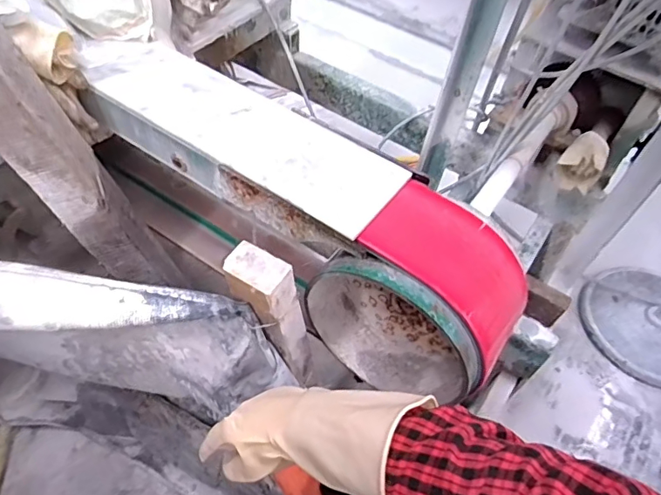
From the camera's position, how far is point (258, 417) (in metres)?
0.441

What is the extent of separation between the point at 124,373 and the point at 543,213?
966 millimetres

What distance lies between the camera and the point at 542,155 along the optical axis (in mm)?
1130

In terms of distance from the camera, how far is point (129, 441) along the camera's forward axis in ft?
3.656

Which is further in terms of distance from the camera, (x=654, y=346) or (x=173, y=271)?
(x=654, y=346)

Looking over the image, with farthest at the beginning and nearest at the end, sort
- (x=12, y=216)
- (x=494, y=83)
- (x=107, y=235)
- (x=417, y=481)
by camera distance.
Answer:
(x=12, y=216), (x=494, y=83), (x=107, y=235), (x=417, y=481)

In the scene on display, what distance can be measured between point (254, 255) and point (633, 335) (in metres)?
1.230

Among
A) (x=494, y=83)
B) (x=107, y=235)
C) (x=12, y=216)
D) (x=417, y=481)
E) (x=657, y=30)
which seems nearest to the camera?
(x=417, y=481)

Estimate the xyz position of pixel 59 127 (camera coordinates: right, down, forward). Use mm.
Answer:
(-381, -165, 708)

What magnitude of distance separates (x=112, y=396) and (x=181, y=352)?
378 millimetres

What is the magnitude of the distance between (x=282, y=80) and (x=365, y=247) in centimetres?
88.8

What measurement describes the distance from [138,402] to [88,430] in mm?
221

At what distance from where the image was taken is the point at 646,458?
1.198 meters

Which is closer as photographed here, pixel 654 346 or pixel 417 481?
pixel 417 481

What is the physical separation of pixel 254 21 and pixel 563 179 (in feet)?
2.532

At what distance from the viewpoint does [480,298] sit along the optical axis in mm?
606

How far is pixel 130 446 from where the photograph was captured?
1109 mm

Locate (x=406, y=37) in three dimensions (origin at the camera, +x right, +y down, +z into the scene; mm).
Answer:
(336, -926, 2339)

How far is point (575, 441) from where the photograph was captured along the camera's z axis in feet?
4.025

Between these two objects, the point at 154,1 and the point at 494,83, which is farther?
the point at 494,83

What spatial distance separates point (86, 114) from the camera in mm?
746

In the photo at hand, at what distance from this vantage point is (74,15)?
780 millimetres

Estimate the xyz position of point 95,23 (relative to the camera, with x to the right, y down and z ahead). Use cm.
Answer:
(-36.4, -34.1, 79.2)
